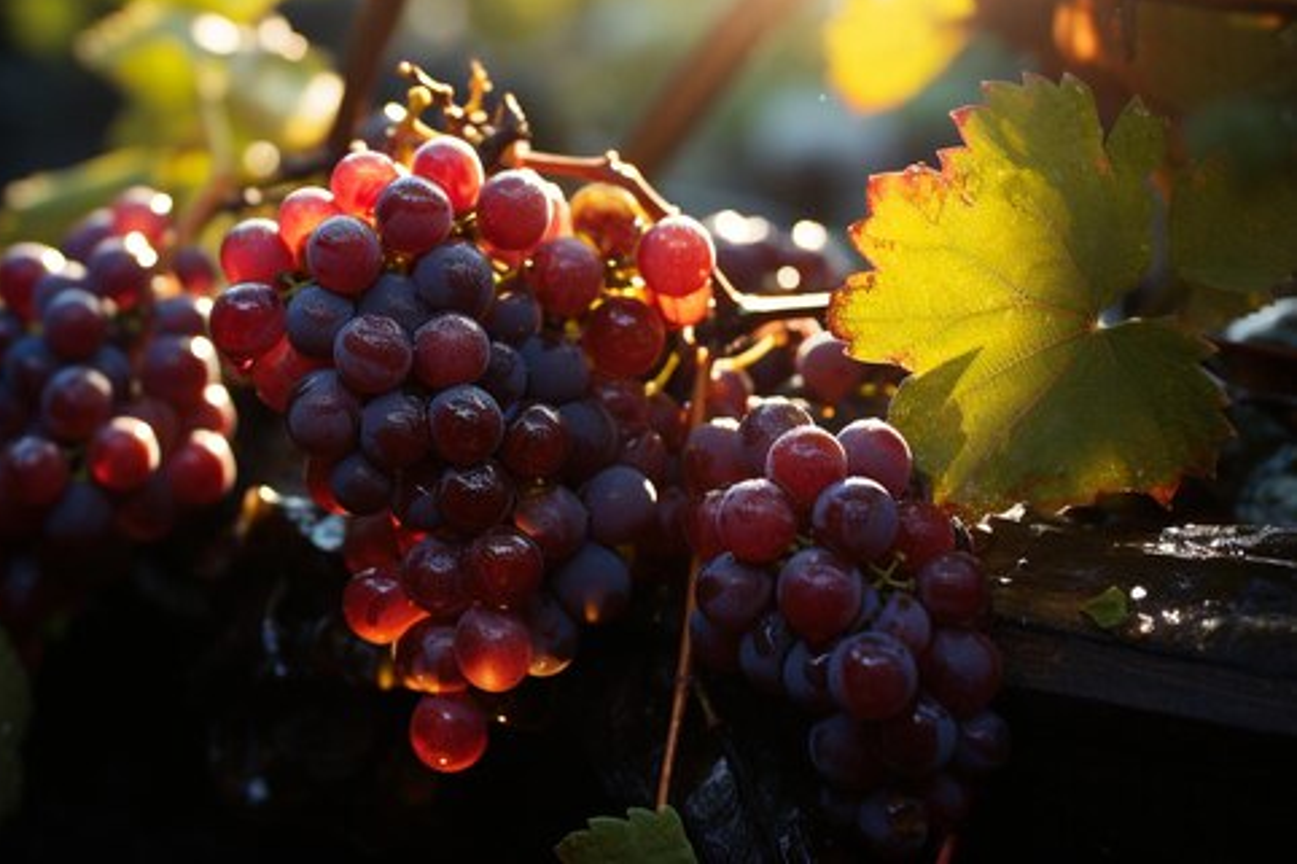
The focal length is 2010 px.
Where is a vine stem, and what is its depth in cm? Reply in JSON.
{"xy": [687, 615], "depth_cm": 46.0}
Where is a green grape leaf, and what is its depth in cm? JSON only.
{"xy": [1029, 308], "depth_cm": 45.6}
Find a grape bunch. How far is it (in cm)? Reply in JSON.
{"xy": [464, 405], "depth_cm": 43.1}
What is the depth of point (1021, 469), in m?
0.445
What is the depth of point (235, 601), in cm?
55.6
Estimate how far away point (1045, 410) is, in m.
0.451
